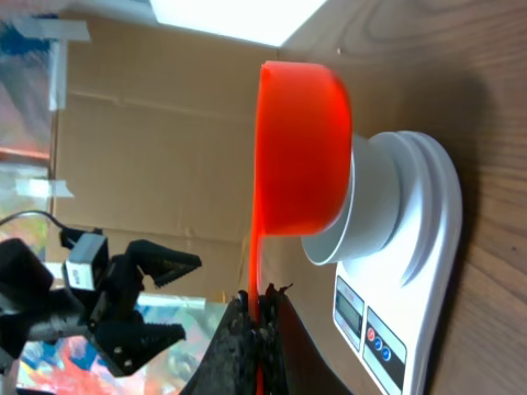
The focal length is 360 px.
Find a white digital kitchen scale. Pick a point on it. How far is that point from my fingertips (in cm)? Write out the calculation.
Where the fingertips would meet: at (248, 326), depth ≈ 9.5 cm
White digital kitchen scale: at (392, 281), depth ≈ 27.9 cm
Forward = object depth - fingertip depth = 27.9 - 9.5 = 18.4 cm
Right of the fingertips ≈ 11.3 cm
Down from the fingertips ≈ 3.2 cm
Total distance = √(forward² + right² + down²) = √(18.4² + 11.3² + 3.2²) = 21.8 cm
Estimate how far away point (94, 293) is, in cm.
37.2
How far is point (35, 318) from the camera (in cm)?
38.6
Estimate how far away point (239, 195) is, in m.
1.115
